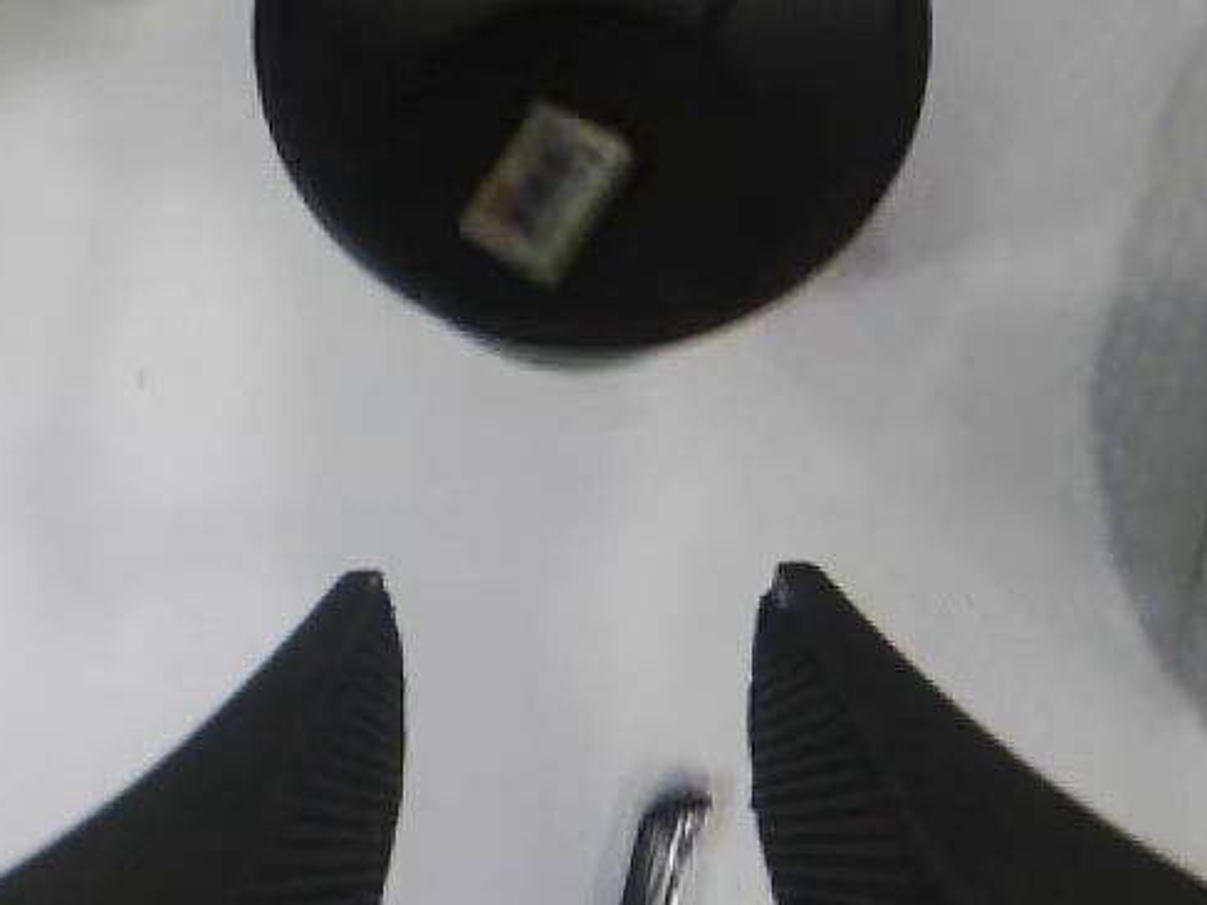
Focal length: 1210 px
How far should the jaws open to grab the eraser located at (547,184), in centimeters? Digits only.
2.3
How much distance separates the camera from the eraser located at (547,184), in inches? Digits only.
9.5
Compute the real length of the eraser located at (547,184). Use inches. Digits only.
1.3
